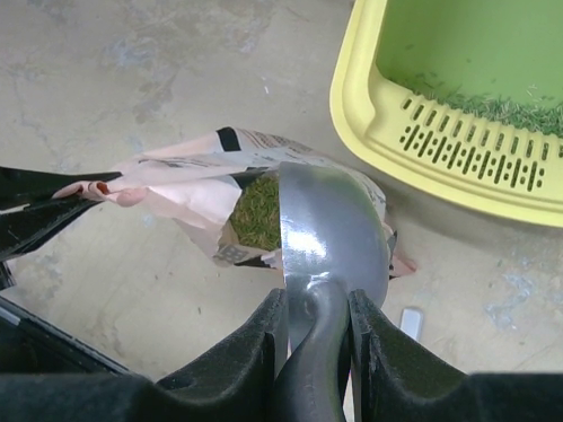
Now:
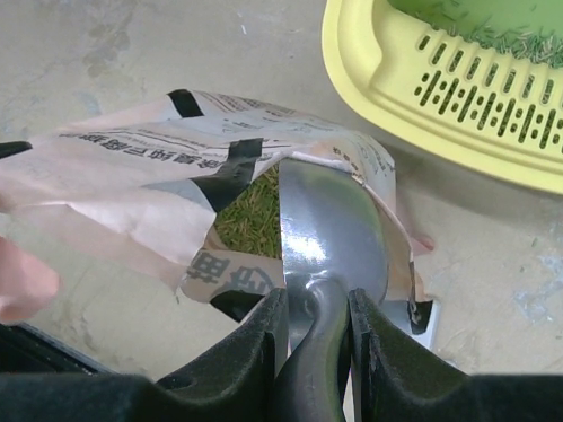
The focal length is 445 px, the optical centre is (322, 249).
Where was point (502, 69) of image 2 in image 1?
[466, 125]
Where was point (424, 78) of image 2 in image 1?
[407, 130]
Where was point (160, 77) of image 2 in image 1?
[196, 125]
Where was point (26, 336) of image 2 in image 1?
[61, 343]
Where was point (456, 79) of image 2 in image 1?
[431, 131]
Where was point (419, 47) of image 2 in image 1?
[403, 107]
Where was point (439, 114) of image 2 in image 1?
[418, 157]
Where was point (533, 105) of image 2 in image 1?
[488, 151]
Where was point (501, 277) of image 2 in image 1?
[473, 291]
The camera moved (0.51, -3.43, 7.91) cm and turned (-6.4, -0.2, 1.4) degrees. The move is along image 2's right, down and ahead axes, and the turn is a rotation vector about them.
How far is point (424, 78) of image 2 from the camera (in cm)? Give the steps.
Same point in image 1: (407, 130)
Lens distortion: small
Without the rotation = (407, 130) rotated by (6.4, 0.2, -1.4) degrees = (408, 73)
Disparity in x = 408 - 424 = -16 px
Pixels from centre = 408 - 322 = 86 px
Depth = (focal length · move right - pixels from centre · move ahead) / disparity = (445 · 0.51 - 86 · 7.91) / (-16) = (226.95 - 680.26) / (-16) = -453.31 / (-16) = 28.3 cm
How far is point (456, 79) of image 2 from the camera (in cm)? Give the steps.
Same point in image 1: (431, 131)
Lens distortion: small
Without the rotation = (431, 131) rotated by (6.4, 0.2, -1.4) degrees = (433, 73)
Disparity in x = 433 - 456 = -23 px
Pixels from centre = 433 - 322 = 111 px
Depth = (focal length · move right - pixels from centre · move ahead) / disparity = (445 · 0.51 - 111 · 7.91) / (-23) = (226.95 - 878.01) / (-23) = -651.06 / (-23) = 28.3 cm
